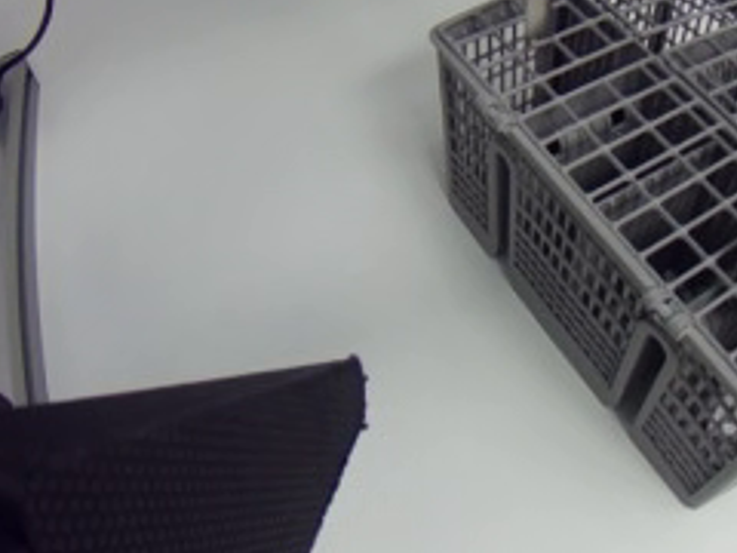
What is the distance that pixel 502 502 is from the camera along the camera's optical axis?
29.6cm

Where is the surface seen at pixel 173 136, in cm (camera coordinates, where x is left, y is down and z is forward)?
(13.1, -8.6, 44.0)

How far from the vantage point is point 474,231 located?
364 mm

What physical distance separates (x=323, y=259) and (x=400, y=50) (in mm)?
167

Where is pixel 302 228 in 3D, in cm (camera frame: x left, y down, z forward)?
(3.7, -2.6, 38.8)

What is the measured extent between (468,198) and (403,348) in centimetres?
8.3

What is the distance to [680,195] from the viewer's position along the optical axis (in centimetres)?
22.4

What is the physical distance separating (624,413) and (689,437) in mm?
56

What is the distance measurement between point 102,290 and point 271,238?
0.349 feet

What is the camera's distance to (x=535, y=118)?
25.3 cm

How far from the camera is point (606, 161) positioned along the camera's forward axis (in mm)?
237

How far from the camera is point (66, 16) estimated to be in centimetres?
53.8

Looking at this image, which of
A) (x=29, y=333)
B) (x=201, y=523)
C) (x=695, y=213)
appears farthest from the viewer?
(x=29, y=333)

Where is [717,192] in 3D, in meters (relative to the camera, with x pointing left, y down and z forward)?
(-0.121, -0.029, 0.221)

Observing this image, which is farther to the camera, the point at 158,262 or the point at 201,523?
the point at 158,262

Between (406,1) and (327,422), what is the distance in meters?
0.445

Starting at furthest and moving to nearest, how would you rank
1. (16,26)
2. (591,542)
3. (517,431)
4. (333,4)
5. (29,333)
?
(16,26), (333,4), (29,333), (517,431), (591,542)

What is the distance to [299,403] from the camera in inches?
3.44

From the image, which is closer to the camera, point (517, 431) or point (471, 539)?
point (471, 539)

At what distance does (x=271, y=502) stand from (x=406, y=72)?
1.299 feet

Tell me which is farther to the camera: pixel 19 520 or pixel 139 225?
pixel 139 225

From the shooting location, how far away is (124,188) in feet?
1.387

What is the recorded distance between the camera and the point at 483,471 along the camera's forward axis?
0.999ft
